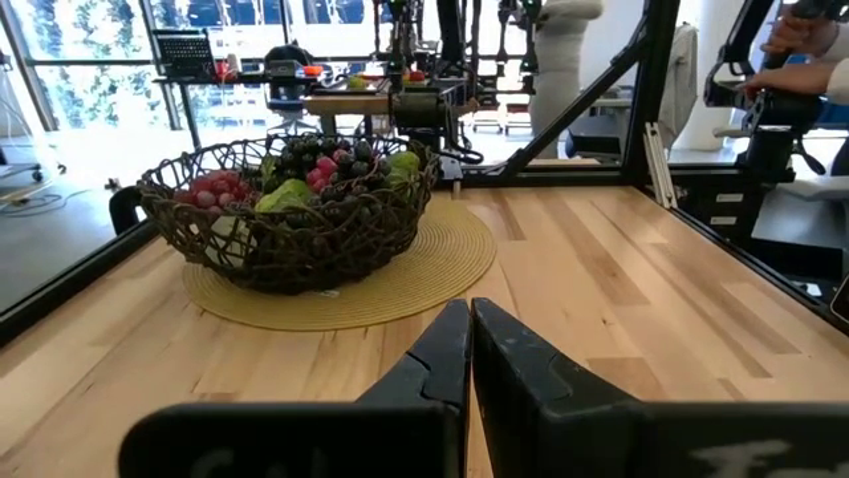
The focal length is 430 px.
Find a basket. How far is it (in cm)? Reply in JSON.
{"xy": [296, 250], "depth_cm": 37.5}
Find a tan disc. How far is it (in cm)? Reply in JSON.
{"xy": [446, 259], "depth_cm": 49.9}
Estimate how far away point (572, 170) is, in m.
0.787
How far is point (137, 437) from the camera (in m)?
0.036
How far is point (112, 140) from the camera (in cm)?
410.9
